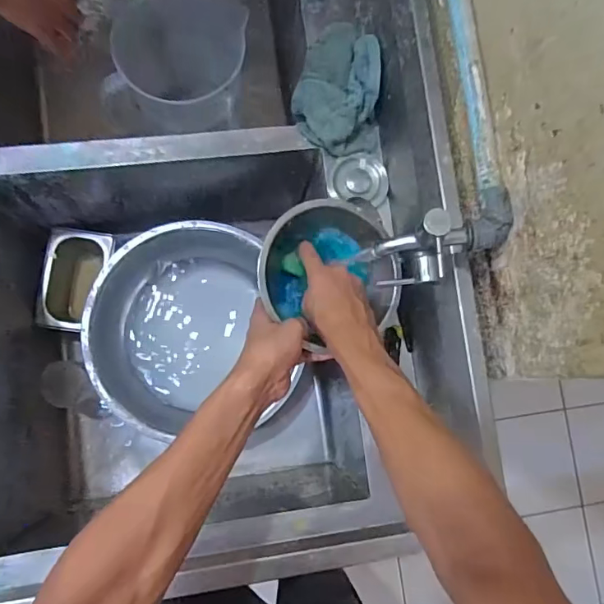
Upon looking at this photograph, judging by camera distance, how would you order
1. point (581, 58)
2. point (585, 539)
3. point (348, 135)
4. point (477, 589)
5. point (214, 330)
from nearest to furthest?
point (477, 589) → point (581, 58) → point (348, 135) → point (214, 330) → point (585, 539)

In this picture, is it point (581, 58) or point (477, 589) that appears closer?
point (477, 589)

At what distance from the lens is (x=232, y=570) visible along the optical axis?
23.36 inches

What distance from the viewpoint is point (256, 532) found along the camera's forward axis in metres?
0.620

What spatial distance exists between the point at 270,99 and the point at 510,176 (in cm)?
72.4

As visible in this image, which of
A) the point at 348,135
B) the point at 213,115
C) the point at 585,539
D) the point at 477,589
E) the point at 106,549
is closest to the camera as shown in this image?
the point at 477,589

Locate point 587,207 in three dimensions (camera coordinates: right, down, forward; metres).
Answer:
(0.228, -0.075, 0.399)

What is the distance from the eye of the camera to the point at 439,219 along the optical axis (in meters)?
0.453

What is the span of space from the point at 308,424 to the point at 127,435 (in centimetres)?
36.0

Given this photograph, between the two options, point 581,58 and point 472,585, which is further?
point 581,58

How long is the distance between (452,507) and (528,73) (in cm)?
38.7

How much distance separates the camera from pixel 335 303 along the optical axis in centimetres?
52.7

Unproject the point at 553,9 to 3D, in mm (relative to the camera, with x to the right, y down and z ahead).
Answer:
(207, -241, 420)

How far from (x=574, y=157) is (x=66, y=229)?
78.7 centimetres

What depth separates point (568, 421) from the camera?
63.72 inches

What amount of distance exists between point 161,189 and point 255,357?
1.691 ft

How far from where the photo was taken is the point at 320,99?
0.708m

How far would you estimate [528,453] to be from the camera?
1.695 m

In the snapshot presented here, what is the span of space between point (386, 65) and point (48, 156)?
47.8 cm

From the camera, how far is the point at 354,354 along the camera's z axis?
0.486m

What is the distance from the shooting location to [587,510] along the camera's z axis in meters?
1.572

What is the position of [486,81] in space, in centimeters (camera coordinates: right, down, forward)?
(19.2, -22.9, 52.6)

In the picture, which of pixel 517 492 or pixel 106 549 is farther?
pixel 517 492
